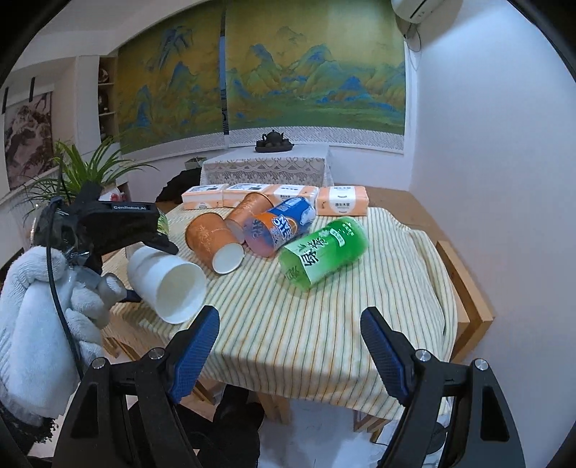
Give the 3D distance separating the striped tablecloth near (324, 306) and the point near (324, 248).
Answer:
0.070 m
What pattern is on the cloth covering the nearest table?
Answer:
Thin stripes
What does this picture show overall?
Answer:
A gripper reaches toward a cloth-covered table holding several cylindrical containers and a row of printed boxes, in a room with large landscape pictures on the far side.
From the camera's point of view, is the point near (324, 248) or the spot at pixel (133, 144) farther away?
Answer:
the spot at pixel (133, 144)
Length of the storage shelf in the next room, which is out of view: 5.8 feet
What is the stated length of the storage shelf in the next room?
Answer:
5.8 feet
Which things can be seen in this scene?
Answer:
A table with a cloth, brown, white, green and blue cylindrical containers, orange-and-white boxes, a dark teapot, a leafy plant, a gloved hand and gripper jaws.
